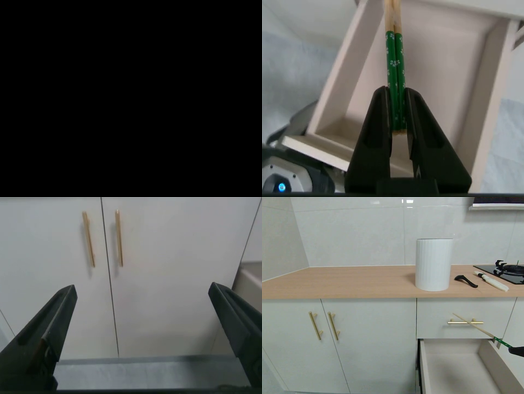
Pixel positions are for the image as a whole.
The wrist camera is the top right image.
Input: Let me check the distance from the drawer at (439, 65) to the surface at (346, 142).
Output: about 13.0 inches
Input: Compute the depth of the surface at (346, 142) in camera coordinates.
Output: about 17.2 inches
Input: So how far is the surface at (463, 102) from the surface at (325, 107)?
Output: about 14.1 inches
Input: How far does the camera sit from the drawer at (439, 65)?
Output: about 20.5 inches
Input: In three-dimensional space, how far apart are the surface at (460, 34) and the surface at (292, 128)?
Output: about 26.2 inches
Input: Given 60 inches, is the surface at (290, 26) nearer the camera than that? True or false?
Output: true
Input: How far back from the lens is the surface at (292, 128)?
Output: about 26.1 inches
